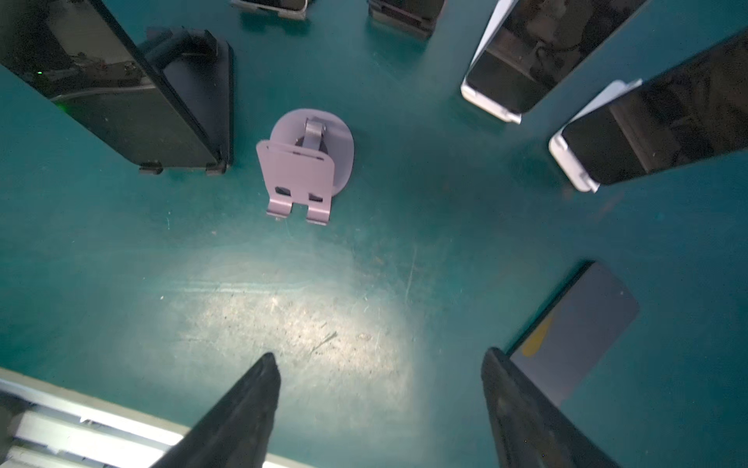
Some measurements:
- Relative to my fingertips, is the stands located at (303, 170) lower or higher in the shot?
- Higher.
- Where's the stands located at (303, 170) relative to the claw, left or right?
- Left.
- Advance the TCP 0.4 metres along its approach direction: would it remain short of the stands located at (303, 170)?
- No.
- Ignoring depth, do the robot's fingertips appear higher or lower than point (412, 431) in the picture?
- Higher.
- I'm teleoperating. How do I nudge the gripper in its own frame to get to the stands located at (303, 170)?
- 0.059 metres left, then 0.030 metres up, then 0.146 metres forward.
